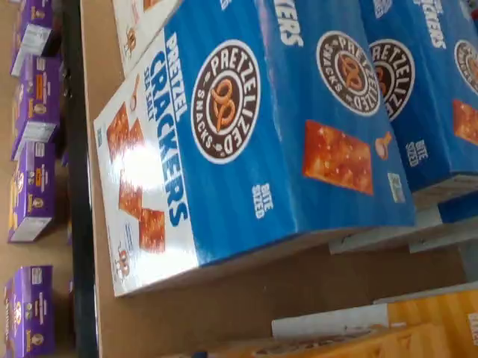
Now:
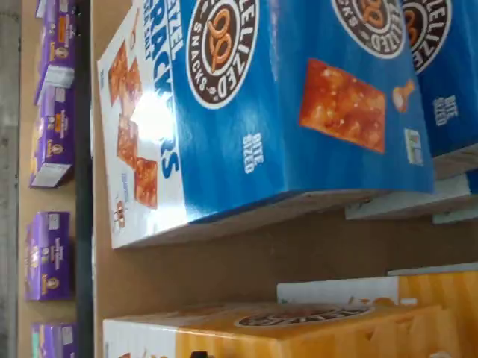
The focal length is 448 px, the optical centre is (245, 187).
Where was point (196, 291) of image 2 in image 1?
[197, 334]
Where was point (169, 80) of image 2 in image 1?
[175, 139]
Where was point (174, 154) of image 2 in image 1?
[182, 204]
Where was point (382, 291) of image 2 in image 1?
[373, 318]
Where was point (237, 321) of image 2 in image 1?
[254, 351]
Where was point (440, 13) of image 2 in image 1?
[405, 70]
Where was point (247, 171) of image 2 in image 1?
[258, 216]
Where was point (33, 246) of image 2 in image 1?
[15, 302]
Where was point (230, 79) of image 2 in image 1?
[236, 138]
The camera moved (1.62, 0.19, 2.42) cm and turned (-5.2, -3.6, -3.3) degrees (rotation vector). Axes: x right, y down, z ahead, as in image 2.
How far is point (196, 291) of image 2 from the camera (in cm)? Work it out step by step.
In image 1: (197, 334)
Lens distortion: small
With the camera's turn undone = (197, 334) rotated by (5.2, 3.6, 3.3) degrees = (219, 287)
Shift in x = 219 − 196 = 23 px
Pixels from centre = 219 − 245 = -26 px
Depth = (focal length × move right − pixels from centre × move ahead) ÷ shift = (448 × 1.62 − (-26) × 2.42) ÷ 23 = (725.76 − (-62.92)) ÷ 23 = 788.68 ÷ 23 = 34.3 cm
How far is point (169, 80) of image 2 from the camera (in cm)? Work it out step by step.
In image 1: (175, 139)
Lens distortion: small
With the camera's turn undone = (175, 139) rotated by (5.2, 3.6, 3.3) degrees = (207, 95)
Shift in x = 207 − 169 = 38 px
Pixels from centre = 207 − 245 = -38 px
Depth = (focal length × move right − pixels from centre × move ahead) ÷ shift = (448 × 1.62 − (-38) × 2.42) ÷ 38 = (725.76 − (-91.96)) ÷ 38 = 817.72 ÷ 38 = 21.5 cm
